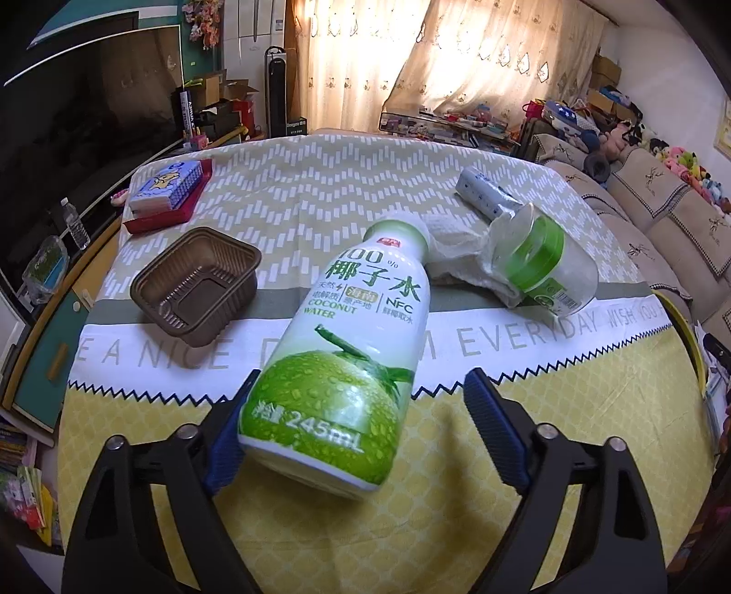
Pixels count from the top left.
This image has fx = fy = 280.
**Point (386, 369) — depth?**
Around 0.08 metres.

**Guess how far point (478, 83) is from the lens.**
Close to 1.86 metres.

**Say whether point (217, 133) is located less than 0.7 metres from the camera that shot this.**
No.

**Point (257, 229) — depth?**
Point (257, 229) sits about 0.20 metres away.

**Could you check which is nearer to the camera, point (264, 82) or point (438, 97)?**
Point (264, 82) is closest.

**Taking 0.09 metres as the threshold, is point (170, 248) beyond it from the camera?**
Yes.

